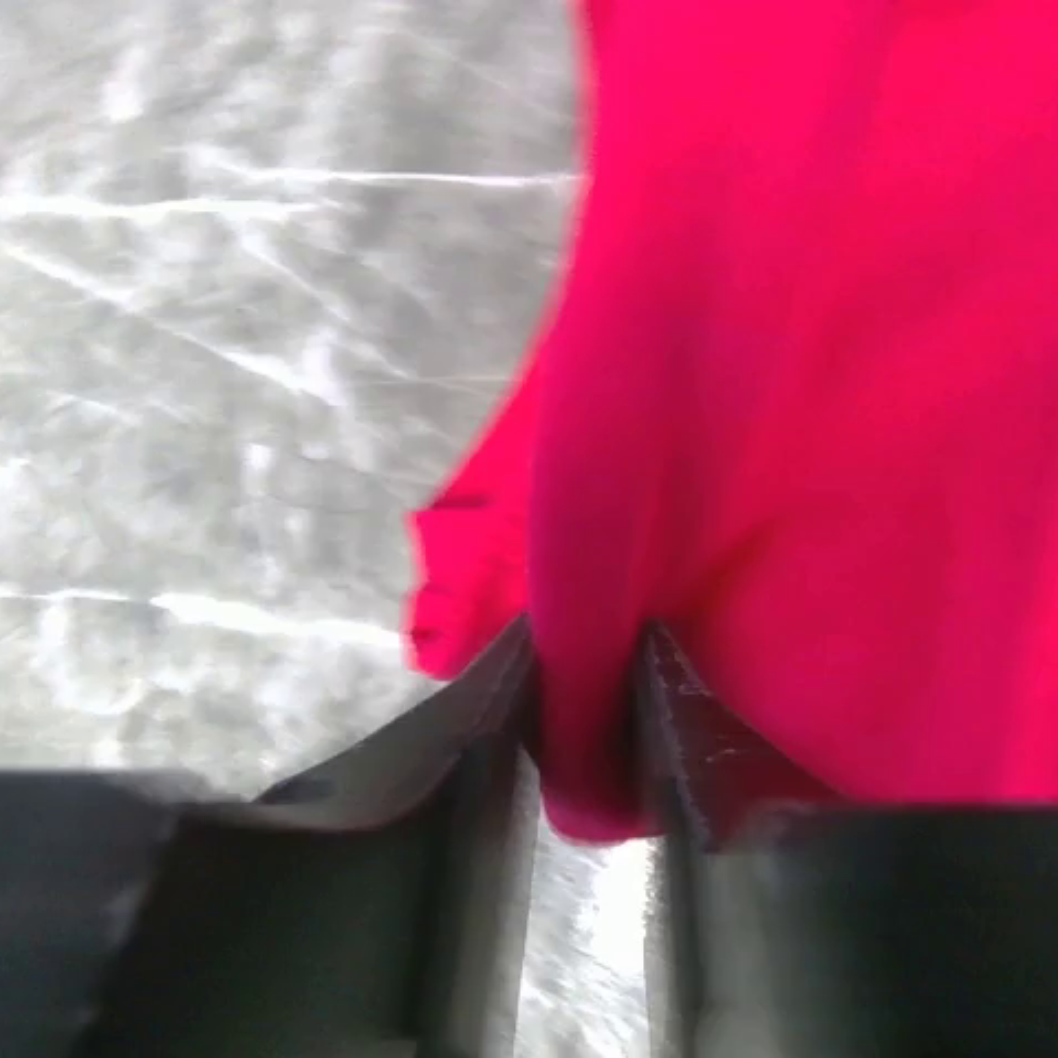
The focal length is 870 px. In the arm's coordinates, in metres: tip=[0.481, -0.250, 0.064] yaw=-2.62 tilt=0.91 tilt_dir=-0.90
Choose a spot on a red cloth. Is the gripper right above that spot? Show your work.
Red cloth: pixel (924, 397)
Where the gripper would land: (590, 637)
Gap right in the image ~ 0.059 m
Gap up in the image ~ 0.045 m
Image right, in the arm's axes = (cos(yaw), sin(yaw)) = (cos(-2.62), sin(-2.62)) = (-0.867, -0.498)
Image up, in the arm's axes = (-sin(yaw), cos(yaw)) = (0.498, -0.867)
Move = gap right * image right + gap up * image up = 0.059 * (-0.867, -0.498) + 0.045 * (0.498, -0.867) = (-0.029, -0.068) m
New position = tip + move = (0.481, -0.250) + (-0.029, -0.068) = (0.452, -0.318) m
Distance to move = sqrt((-0.029)**2 + (-0.068)**2) = 0.074 m
Lined up (within 0.02 m)? 0.074 >= 0.02, so no
